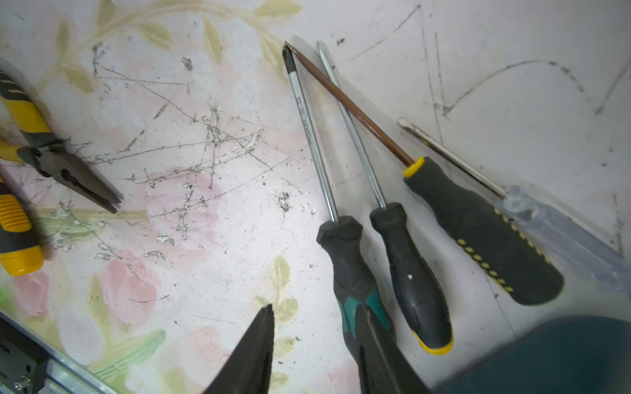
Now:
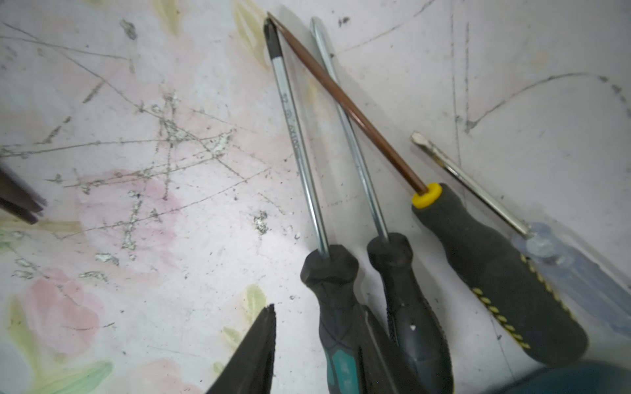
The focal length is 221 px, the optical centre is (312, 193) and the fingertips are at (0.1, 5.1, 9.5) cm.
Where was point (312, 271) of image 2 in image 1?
[324, 231]
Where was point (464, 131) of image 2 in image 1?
[442, 115]
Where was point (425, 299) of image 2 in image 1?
[420, 255]
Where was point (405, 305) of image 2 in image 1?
[402, 258]
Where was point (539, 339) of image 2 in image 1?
[518, 280]
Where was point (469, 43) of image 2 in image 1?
[439, 47]
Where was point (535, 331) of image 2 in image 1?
[514, 273]
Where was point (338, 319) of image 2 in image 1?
[347, 271]
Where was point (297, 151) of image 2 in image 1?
[310, 140]
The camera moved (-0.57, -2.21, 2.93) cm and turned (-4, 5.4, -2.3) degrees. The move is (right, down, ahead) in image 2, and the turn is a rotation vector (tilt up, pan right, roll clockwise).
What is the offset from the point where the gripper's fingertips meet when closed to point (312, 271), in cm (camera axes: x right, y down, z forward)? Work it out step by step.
Same point in image 1: (324, 231)
Lens distortion: small
Without the rotation = (324, 231) rotated by (4, -5.4, 2.3) degrees = (302, 215)
Shift in y = 215 - 271 = -56 px
Pixels from centre = 215 - 193 = 22 px
Depth = (focal length * move down - pixels from centre * move ahead) / shift = (221 * (-2.21) - 22 * 2.93) / (-56) = (-488.41 - 64.46) / (-56) = -552.87 / (-56) = 9.9 cm
Right of the camera: about 0.0 cm
Down from the camera: about 3.3 cm
Offset = (right, down, depth) - fingertips = (0.0, 3.3, 9.9) - (0.1, 5.1, 9.5) = (-0.1, -1.8, 0.4) cm
Between the fingers? maybe
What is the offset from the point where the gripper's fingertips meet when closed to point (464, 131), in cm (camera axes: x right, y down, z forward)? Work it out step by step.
Same point in image 1: (442, 115)
Lens distortion: small
Without the rotation = (442, 115) rotated by (4, -5.4, 2.3) degrees = (421, 106)
Shift in x = 421 - 464 = -43 px
Pixels from centre = 421 - 312 = 109 px
Depth = (focal length * move right - pixels from centre * move ahead) / shift = (221 * (-0.57) - 109 * 2.93) / (-43) = (-125.97 - 319.37) / (-43) = -445.34 / (-43) = 10.4 cm
Right of the camera: about 7.2 cm
Down from the camera: about -2.7 cm
Offset = (right, down, depth) - fingertips = (7.2, -2.7, 10.4) - (0.1, 5.1, 9.5) = (7.1, -7.8, 0.9) cm
Between the fingers? no
